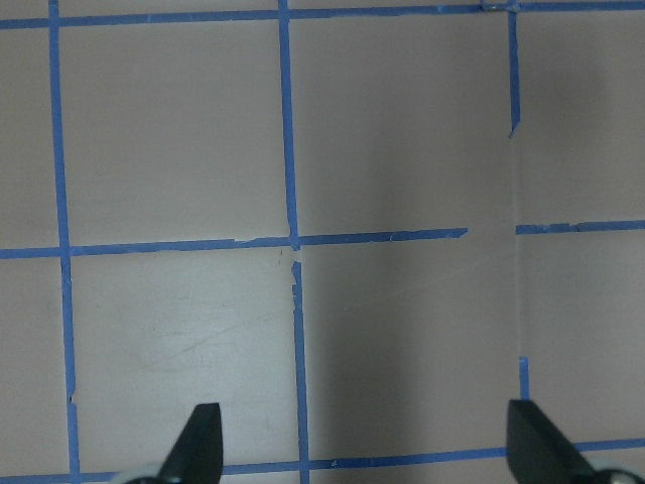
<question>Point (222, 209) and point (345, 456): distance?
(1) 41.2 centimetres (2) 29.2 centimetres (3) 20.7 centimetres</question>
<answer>2</answer>
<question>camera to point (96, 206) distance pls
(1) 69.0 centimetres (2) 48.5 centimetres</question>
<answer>2</answer>
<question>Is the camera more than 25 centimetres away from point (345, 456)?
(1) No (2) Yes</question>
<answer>2</answer>
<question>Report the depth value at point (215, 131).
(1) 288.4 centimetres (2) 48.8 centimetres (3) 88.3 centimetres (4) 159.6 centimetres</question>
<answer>2</answer>
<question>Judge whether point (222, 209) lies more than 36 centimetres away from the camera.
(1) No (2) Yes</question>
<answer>2</answer>
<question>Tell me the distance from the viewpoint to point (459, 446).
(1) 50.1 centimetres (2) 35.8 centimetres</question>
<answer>1</answer>
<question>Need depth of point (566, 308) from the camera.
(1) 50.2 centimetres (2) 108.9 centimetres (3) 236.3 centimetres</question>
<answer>1</answer>
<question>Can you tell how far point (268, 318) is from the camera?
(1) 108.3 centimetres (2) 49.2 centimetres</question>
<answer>2</answer>
